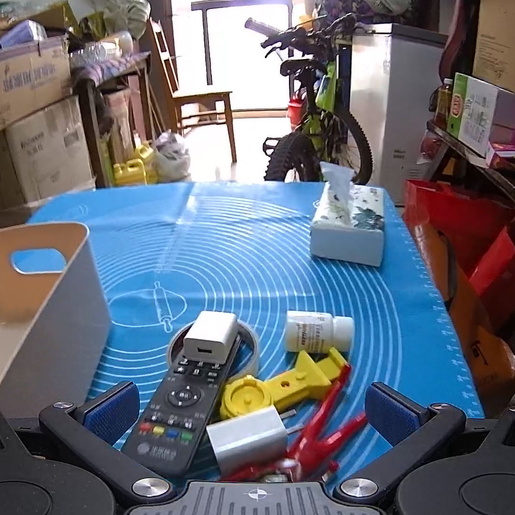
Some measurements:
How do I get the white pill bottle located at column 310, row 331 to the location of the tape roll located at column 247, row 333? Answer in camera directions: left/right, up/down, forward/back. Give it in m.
0.055 metres left; 0.004 metres down; 0.024 metres forward
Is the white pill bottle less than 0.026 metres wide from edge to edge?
no
